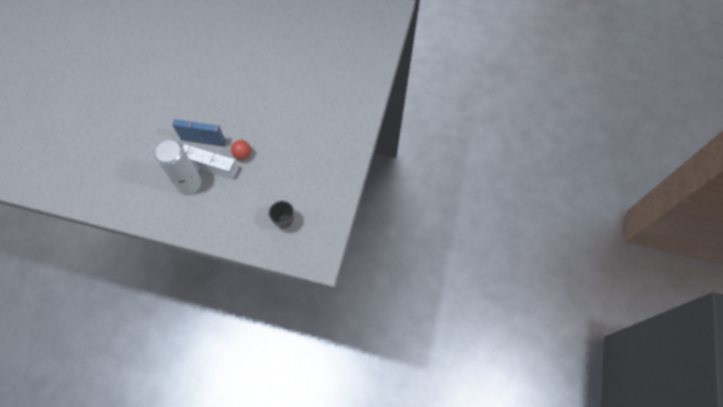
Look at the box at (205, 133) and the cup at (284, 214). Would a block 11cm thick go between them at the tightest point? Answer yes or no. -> yes
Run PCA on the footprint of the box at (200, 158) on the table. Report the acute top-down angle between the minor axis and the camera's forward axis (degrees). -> 18
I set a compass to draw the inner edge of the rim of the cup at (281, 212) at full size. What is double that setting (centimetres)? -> 4
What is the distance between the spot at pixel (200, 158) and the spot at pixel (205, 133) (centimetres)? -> 6
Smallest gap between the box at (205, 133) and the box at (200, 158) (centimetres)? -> 3
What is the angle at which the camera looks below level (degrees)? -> 65
